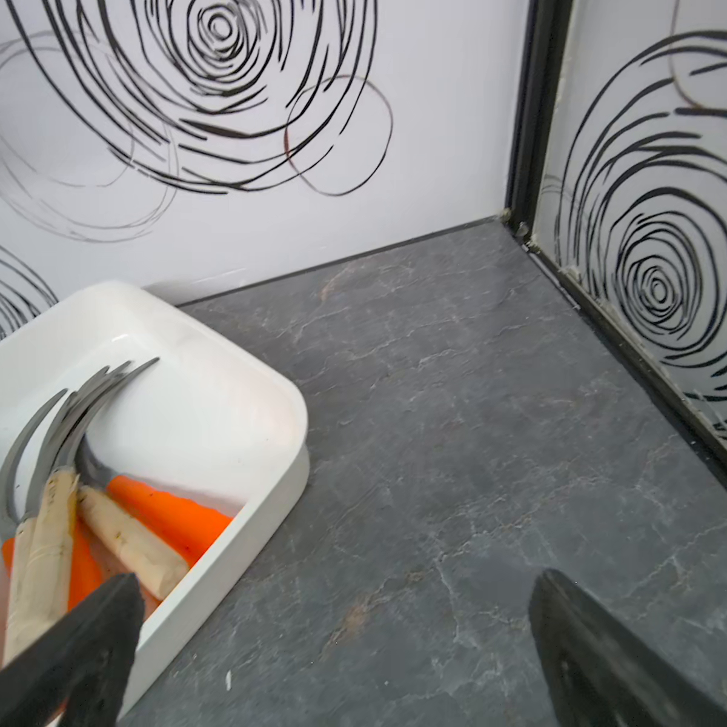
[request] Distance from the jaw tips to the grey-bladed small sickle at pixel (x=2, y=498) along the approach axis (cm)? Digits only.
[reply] 21.3
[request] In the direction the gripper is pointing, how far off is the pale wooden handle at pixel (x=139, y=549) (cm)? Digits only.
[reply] 11.9
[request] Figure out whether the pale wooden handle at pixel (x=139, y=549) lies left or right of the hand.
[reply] left
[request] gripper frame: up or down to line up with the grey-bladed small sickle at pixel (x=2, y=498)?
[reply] down
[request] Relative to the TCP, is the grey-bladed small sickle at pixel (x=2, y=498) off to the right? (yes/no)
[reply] no
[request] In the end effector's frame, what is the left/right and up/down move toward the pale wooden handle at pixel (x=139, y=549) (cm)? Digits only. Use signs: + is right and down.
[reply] (-12.7, 12.7)
